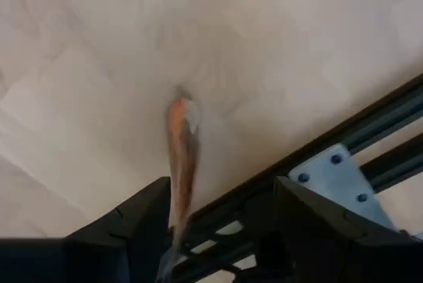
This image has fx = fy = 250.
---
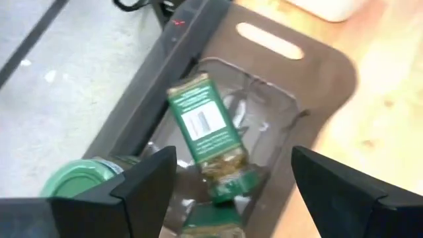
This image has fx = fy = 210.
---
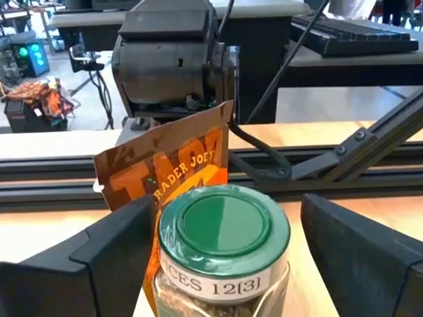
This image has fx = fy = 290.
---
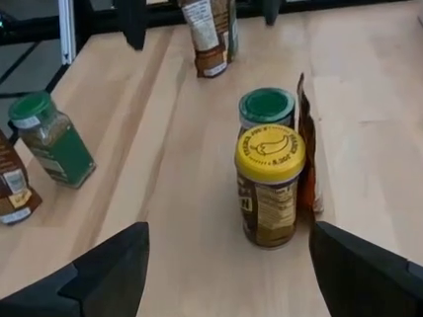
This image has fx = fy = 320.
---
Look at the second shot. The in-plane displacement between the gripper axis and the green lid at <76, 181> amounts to 7.8 cm to the left and 0.9 cm down.
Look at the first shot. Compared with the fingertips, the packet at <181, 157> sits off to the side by 2.6 cm to the left.
